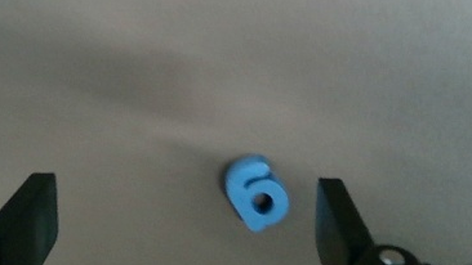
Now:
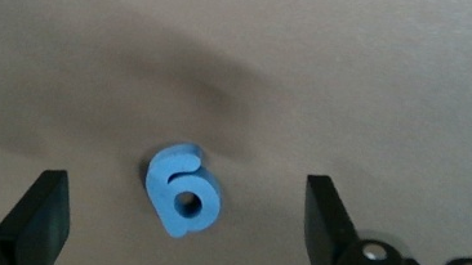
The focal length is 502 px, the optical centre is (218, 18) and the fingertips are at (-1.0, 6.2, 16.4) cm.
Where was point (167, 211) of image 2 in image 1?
[246, 211]
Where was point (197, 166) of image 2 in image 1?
[267, 172]
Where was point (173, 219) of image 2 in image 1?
[252, 217]
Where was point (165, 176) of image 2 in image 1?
[242, 184]
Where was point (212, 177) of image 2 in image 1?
[279, 178]
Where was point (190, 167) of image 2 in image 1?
[260, 173]
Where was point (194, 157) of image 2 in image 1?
[263, 165]
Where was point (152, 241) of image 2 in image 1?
[236, 237]
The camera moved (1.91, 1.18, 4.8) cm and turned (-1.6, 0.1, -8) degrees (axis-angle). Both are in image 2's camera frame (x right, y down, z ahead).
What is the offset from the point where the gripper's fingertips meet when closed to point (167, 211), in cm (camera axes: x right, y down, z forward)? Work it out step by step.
Same point in image 1: (246, 211)
Lens distortion: small
With the camera's turn undone = (246, 211) rotated by (1.6, -0.1, 8) degrees = (219, 197)
Parallax in x = 219 − 167 = 52 px
Pixels from centre = 219 − 218 = 1 px
Depth = (focal length × move right − pixels from centre × move ahead) ÷ parallax = (502 × 1.91 − 1 × 4.8) ÷ 52 = (958.82 − 4.8) ÷ 52 = 954.02 ÷ 52 = 18.3 cm
Right of the camera = (x − centre x) × depth ÷ focal length = (167 − 218) × 18.3 ÷ 502 = -1.9 cm
Down from the camera = (y − centre y) × depth ÷ focal length = (211 − 18) × 18.3 ÷ 502 = 7.0 cm
Offset = (right, down, depth) − fingertips = (-1.9, 7.0, 18.3) − (-1.0, 6.2, 16.4) = (-0.9, 0.8, 1.9) cm
Between the fingers? no
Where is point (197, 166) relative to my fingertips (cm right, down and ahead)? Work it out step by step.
Same point in image 1: (267, 172)
Lens distortion: small
With the camera's turn undone = (267, 172) rotated by (1.6, -0.1, 8) degrees = (245, 162)
Parallax in x = 245 − 197 = 48 px
Pixels from centre = 245 − 218 = 27 px
Depth = (focal length × move right − pixels from centre × move ahead) ÷ parallax = (502 × 1.91 − 27 × 4.8) ÷ 48 = (958.82 − 129.6) ÷ 48 = 829.22 ÷ 48 = 17.3 cm
Right of the camera = (x − centre x) × depth ÷ focal length = (197 − 218) × 17.3 ÷ 502 = -0.7 cm
Down from the camera = (y − centre y) × depth ÷ focal length = (166 − 18) × 17.3 ÷ 502 = 5.1 cm
Offset = (right, down, depth) − fingertips = (-0.7, 5.1, 17.3) − (-1.0, 6.2, 16.4) = (0.3, -1.1, 0.9) cm
Between the fingers? maybe
